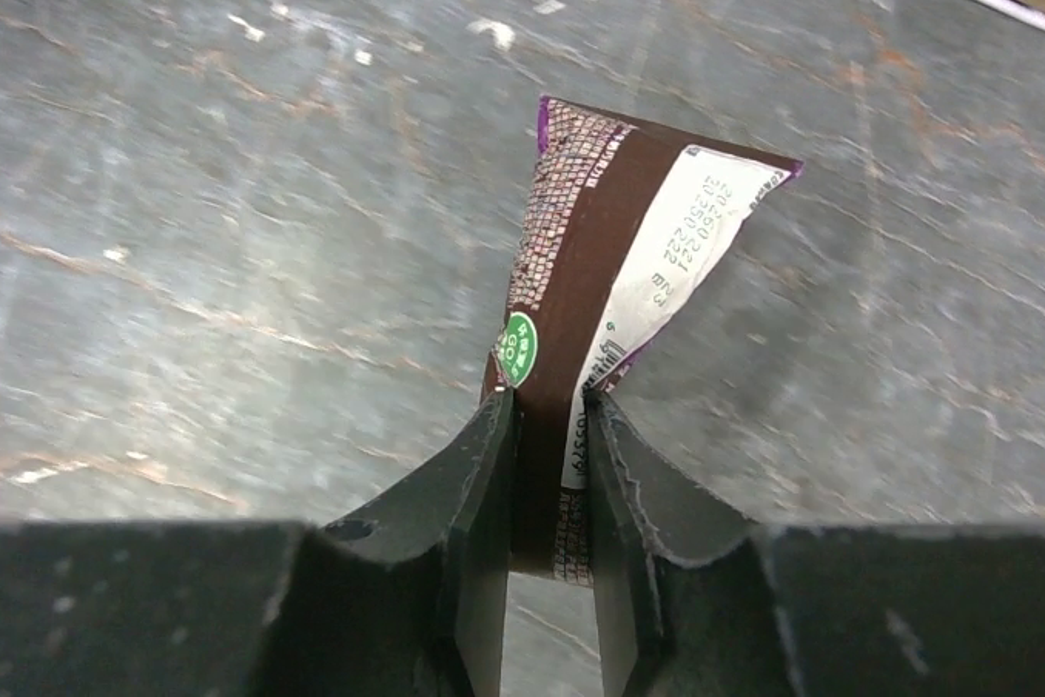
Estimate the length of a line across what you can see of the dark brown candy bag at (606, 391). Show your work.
True span: about 9.7 cm
Edge pixels: (560, 579), (672, 129)
Span in pixels = sqrt((672 - 560)^2 + (579 - 129)^2) = 464 px
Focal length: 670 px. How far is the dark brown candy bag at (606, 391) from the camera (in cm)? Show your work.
Distance from the camera = focal length * true span / span in pixels = 670 * 9.7 / 464 = 14.0 cm
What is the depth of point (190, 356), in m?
0.187
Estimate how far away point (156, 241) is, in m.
0.187
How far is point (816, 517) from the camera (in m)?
0.210
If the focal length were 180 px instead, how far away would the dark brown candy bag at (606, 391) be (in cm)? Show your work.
Distance from the camera = focal length * true span / span in pixels = 180 * 9.7 / 464 = 3.8 cm
